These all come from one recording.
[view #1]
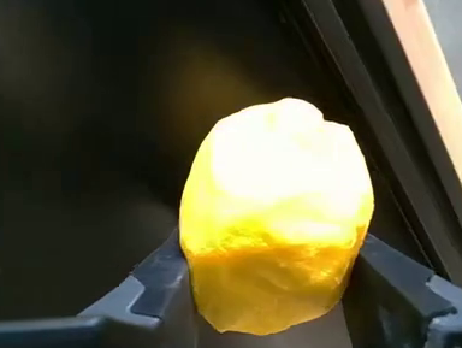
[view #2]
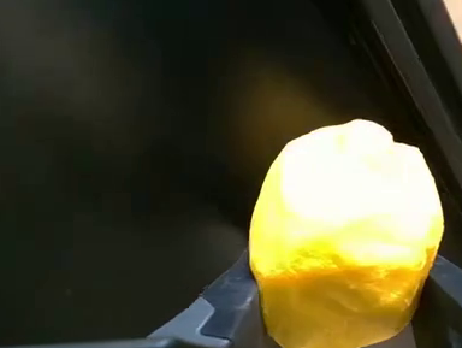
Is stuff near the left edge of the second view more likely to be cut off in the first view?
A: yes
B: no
A
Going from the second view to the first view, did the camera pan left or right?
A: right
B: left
A
